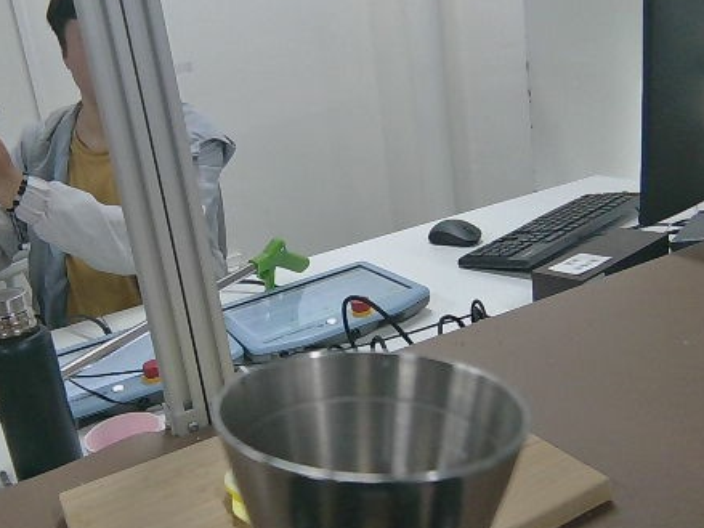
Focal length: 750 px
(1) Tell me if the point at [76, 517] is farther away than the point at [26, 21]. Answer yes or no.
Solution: no
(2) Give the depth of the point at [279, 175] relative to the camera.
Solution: 2.78 meters
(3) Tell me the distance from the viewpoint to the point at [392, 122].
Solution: 2.88 meters
